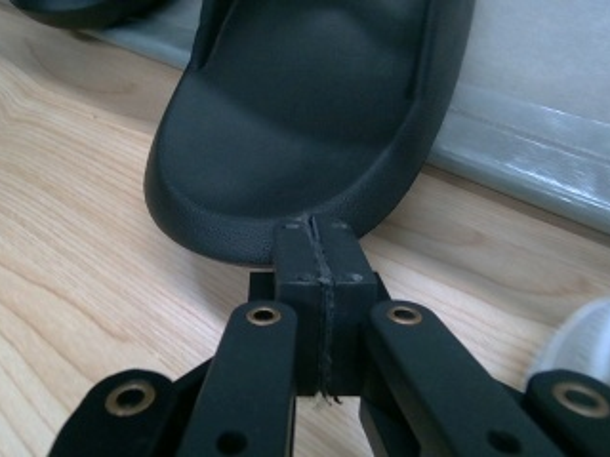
* **range to point column 559, row 67:** 0.181 m
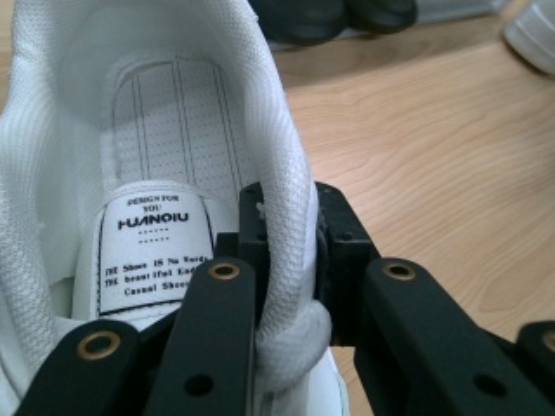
* **range to point column 394, row 392:** 0.066 m
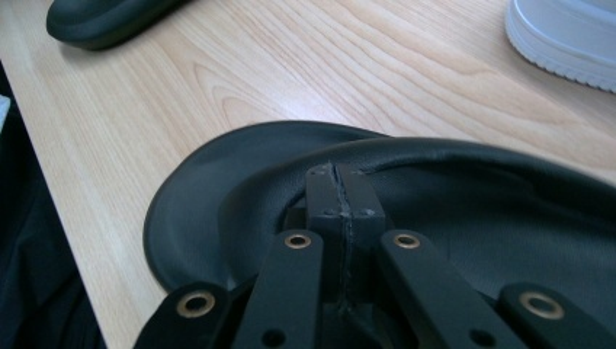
* **range to point column 356, row 204:** 0.084 m
